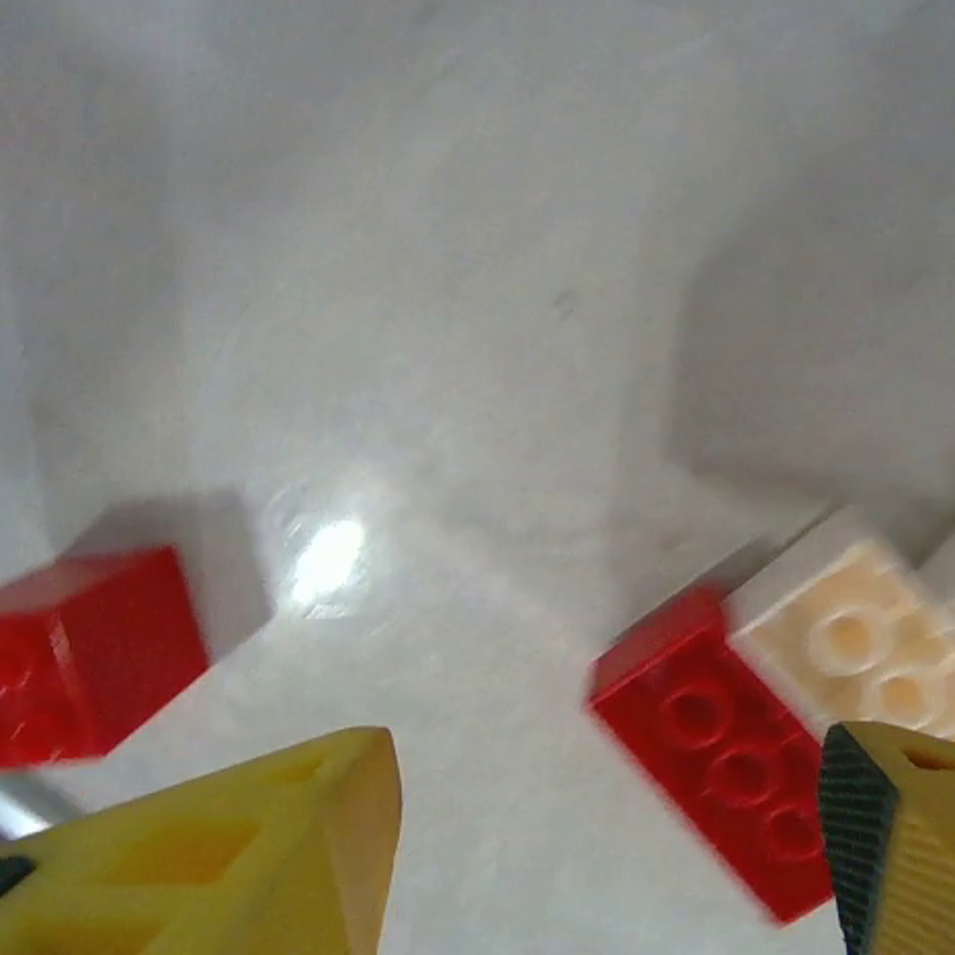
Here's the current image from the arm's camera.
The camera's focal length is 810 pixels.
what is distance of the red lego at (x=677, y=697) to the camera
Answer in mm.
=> 157 millimetres
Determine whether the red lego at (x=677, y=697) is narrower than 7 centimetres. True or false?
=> true
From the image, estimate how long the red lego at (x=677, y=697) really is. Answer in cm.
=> 6.7 centimetres
